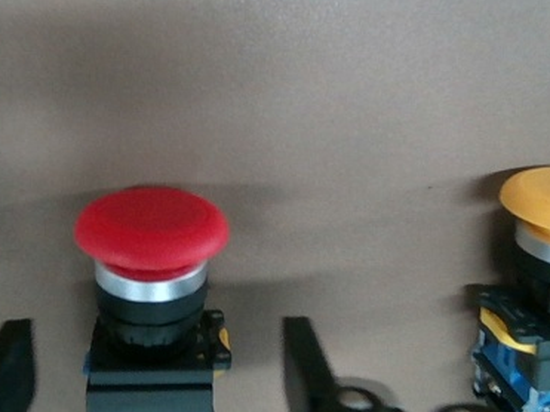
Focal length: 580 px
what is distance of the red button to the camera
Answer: I'd estimate 13.8cm.
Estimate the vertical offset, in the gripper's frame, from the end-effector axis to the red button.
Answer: 3.8cm up.
